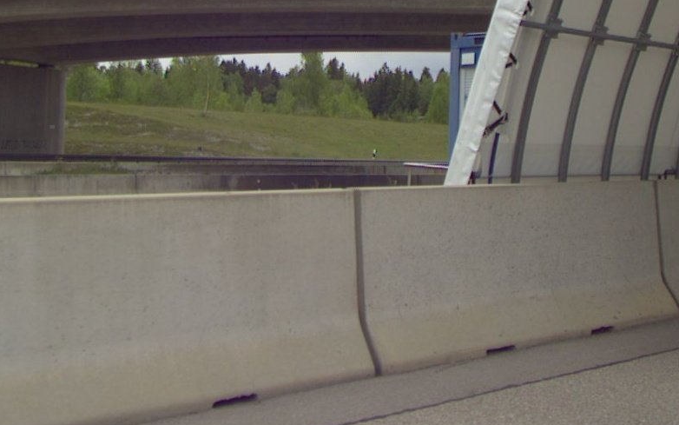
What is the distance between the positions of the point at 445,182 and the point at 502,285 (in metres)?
0.96

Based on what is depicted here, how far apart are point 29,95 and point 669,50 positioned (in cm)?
4070

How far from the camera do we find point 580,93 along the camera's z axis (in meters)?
7.97

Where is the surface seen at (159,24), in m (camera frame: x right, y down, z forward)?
(-7.67, -7.64, 35.45)

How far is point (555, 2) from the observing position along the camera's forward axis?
286 inches

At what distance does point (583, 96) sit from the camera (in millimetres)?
8122

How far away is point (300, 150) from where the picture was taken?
204 feet

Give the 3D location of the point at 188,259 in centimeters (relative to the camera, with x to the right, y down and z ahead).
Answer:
(-86, 25, 486)

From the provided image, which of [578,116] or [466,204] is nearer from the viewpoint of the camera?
[466,204]

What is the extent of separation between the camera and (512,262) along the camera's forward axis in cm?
661

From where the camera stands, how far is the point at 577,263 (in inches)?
281

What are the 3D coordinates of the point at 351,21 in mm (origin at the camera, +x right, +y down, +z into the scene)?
(417, -6948, 31998)

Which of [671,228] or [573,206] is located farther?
[671,228]

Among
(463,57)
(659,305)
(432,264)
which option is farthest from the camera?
(463,57)

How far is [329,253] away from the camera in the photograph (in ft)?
18.0

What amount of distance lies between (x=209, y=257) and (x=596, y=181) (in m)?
4.00

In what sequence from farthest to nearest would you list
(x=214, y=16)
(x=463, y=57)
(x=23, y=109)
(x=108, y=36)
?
(x=23, y=109) → (x=108, y=36) → (x=214, y=16) → (x=463, y=57)

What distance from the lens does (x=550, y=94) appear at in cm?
776

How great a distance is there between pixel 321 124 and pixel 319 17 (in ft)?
148

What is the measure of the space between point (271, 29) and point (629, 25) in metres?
26.3

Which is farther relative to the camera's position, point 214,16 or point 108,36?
point 108,36

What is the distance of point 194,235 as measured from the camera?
193 inches

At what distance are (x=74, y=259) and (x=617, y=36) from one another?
5.53m
